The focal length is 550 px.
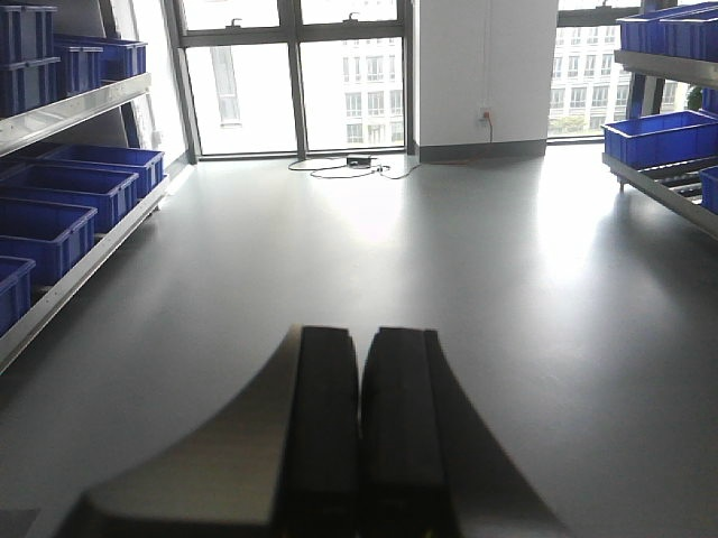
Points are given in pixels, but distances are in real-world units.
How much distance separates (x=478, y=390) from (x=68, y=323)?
1.454 meters

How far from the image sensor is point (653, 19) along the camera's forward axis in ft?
8.073

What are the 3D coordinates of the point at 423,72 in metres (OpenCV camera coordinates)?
(0.512, -1.167, 3.758)

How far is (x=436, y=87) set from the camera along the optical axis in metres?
3.791

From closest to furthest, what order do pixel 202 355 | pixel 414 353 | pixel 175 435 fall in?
pixel 414 353 < pixel 175 435 < pixel 202 355

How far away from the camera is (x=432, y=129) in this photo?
387.8 centimetres

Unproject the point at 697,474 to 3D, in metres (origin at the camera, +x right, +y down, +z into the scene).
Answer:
(0.770, 0.510, 1.226)

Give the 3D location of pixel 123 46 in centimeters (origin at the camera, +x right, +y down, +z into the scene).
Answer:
(-104.2, -92.1, 258.9)

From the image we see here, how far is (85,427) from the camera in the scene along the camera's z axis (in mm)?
1481

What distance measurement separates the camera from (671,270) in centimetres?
214.9

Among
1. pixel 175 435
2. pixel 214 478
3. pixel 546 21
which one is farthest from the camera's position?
pixel 546 21

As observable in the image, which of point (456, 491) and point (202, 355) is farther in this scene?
point (202, 355)

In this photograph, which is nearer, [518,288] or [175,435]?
[175,435]

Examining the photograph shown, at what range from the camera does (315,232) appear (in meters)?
2.730

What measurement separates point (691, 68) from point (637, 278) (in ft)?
2.877

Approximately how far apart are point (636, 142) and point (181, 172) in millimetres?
2890

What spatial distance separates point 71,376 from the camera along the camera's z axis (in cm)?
171.1

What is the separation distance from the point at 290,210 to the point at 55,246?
142.5 centimetres

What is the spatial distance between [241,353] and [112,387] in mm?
384

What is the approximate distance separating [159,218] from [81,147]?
527 millimetres

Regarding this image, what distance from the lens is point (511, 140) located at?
12.809 ft

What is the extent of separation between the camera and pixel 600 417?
141.5cm

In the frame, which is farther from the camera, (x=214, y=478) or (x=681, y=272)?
(x=681, y=272)
